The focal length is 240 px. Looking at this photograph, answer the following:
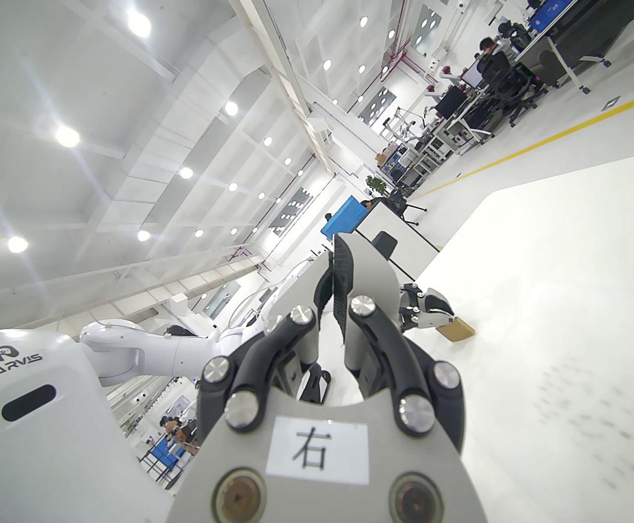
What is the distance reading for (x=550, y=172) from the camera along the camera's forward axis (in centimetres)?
189.8

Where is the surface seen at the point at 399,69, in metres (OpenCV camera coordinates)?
(2.107, -4.887, 6.376)

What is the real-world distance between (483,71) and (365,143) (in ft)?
7.746

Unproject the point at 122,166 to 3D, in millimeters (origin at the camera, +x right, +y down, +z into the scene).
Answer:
(-2649, -1047, 2928)

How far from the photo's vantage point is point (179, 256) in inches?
198.44

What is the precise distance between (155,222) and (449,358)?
4.854 meters

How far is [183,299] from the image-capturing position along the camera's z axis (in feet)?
17.048

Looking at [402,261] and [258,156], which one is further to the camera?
[258,156]

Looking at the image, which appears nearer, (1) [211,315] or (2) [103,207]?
(2) [103,207]

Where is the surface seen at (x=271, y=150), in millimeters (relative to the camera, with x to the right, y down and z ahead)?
(-1155, -2194, 5353)

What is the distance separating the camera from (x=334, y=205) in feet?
21.136

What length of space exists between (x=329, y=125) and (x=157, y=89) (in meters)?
3.577

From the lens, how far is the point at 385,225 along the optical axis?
2.380 meters

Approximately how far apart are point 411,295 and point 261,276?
6.252 meters

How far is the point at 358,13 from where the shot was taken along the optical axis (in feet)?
13.437

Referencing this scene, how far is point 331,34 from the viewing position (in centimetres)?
411.9

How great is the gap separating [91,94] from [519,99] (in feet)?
19.233

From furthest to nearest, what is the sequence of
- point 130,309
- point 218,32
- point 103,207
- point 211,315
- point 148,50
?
point 211,315 > point 130,309 > point 103,207 > point 218,32 > point 148,50

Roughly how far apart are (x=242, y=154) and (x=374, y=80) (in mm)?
4512

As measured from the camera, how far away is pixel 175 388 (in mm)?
4057

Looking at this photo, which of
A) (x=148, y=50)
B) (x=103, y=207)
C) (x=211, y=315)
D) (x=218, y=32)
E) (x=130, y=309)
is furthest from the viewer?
(x=211, y=315)

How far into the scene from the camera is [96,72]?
2.035 meters

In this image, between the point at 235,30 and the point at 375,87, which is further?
the point at 375,87
